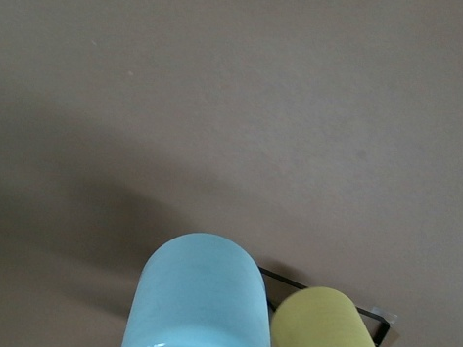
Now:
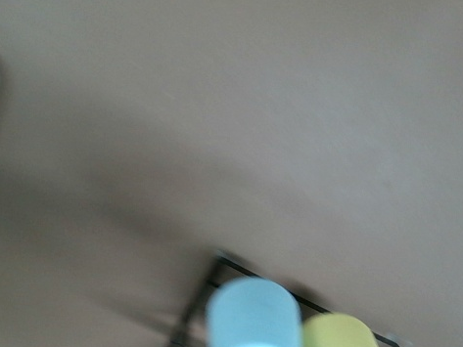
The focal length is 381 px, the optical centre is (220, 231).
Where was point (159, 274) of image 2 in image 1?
[133, 263]
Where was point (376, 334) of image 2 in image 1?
[360, 309]
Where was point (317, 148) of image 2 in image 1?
[287, 121]
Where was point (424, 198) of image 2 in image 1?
[398, 167]
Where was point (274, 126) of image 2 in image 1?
[241, 101]
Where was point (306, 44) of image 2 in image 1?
[268, 13]
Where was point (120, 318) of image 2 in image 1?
[97, 312]
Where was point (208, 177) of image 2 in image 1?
[177, 158]
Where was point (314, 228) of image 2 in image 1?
[290, 204]
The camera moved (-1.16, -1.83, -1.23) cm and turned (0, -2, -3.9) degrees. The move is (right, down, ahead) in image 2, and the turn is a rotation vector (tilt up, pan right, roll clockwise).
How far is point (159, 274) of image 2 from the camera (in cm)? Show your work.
Match in image 1: (133, 263)
Lens distortion: small
Corrected for the turn = (133, 263) rotated by (0, 2, 3.9) degrees = (145, 257)
Parallax in y = 257 - 274 = -17 px
Pixels from centre = 257 - 231 = 26 px
Depth = (focal length * move down - pixels from centre * move ahead) / parallax = (381 * (-1.83) - 26 * (-1.23)) / (-17) = (-697.23 - (-31.98)) / (-17) = -665.25 / (-17) = 39.1 cm
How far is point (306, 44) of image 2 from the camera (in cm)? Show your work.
Match in image 1: (268, 13)
Lens distortion: small
Corrected for the turn = (268, 13) rotated by (0, 2, 3.9) degrees = (296, 16)
Parallax in y = 16 - 44 = -28 px
Pixels from centre = 16 - 231 = -215 px
Depth = (focal length * move down - pixels from centre * move ahead) / parallax = (381 * (-1.83) - (-215) * (-1.23)) / (-28) = (-697.23 - 264.45) / (-28) = -961.68 / (-28) = 34.3 cm
